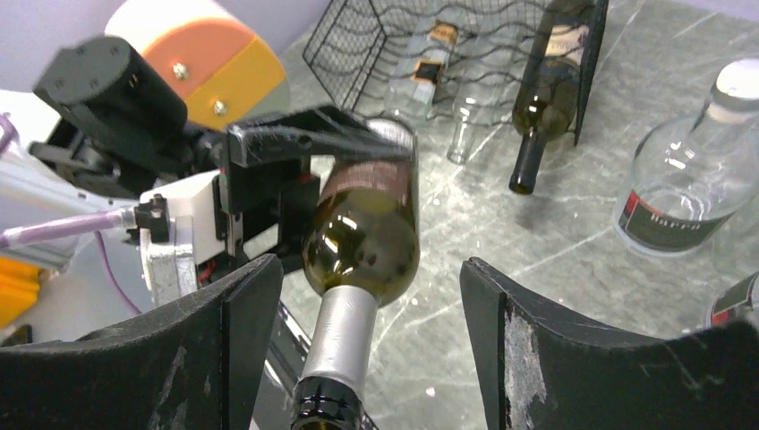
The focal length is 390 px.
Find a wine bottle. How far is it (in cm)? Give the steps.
Location: (546, 96)
Endpoints: (520, 88), (576, 102)
Size in pixels = √((576 − 520)² + (102 − 88)²) = 58 px
Real size ≈ 7.0 cm
Distance from the camera = focal length × real size / size in pixels = 390 × 7.0 / 58 = 47.1 cm
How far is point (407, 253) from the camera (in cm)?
22.5
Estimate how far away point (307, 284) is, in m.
0.560
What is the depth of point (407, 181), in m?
0.271
